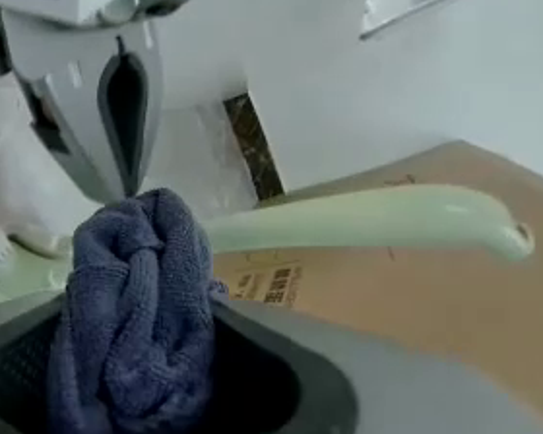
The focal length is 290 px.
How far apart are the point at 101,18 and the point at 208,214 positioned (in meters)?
0.637

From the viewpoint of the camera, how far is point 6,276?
0.202 metres

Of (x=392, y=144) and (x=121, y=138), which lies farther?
(x=392, y=144)

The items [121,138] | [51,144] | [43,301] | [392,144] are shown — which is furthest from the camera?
[392,144]

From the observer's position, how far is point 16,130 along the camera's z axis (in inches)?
10.06

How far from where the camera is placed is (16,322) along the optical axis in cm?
6.1

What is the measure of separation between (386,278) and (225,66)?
385mm

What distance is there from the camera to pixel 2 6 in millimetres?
45

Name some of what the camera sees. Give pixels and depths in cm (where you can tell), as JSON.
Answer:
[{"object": "cloth", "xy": [136, 318], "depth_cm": 7.8}, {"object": "green handle", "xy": [369, 225]}]

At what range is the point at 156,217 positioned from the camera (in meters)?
0.105

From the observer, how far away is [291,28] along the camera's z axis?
1.190ft

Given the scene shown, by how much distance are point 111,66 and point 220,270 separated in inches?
19.76

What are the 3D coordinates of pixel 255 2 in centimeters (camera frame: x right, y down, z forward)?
(0.0, -22.6, 27.4)

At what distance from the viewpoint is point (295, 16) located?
328mm

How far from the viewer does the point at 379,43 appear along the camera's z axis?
0.805 metres

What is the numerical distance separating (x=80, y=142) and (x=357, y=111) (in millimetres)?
901

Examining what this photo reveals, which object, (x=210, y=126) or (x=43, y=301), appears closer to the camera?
(x=43, y=301)

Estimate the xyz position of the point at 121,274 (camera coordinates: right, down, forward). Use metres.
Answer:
(-0.046, 0.020, 0.087)
